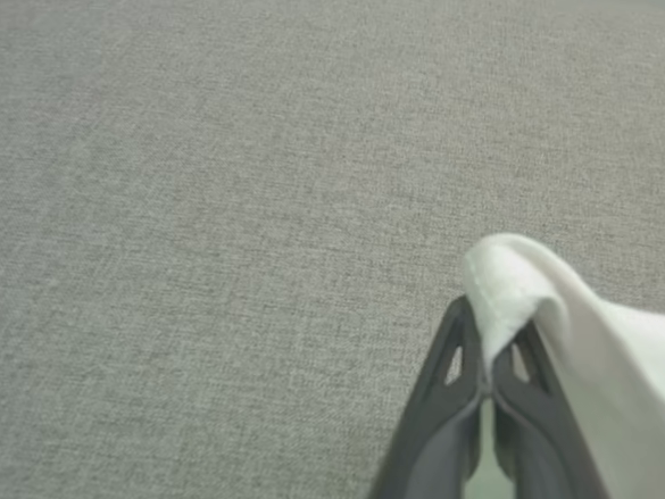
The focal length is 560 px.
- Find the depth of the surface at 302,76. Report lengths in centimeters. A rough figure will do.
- 26 centimeters from the camera.
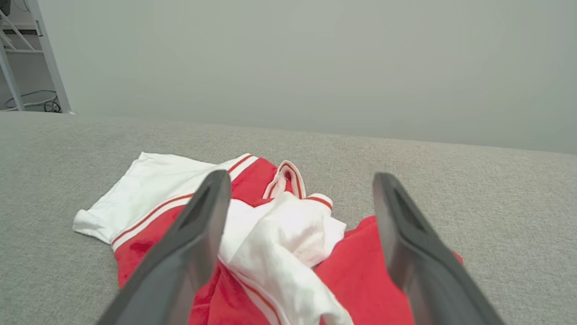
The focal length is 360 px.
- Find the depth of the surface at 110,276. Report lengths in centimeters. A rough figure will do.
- 27 centimeters from the camera.
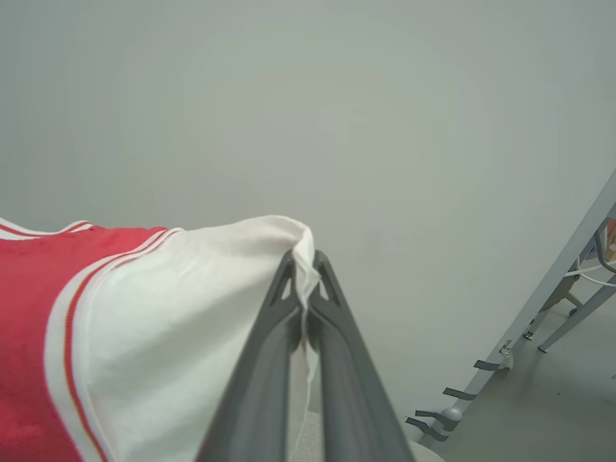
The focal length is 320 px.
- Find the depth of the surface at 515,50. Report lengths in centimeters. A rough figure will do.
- 39 centimeters from the camera.
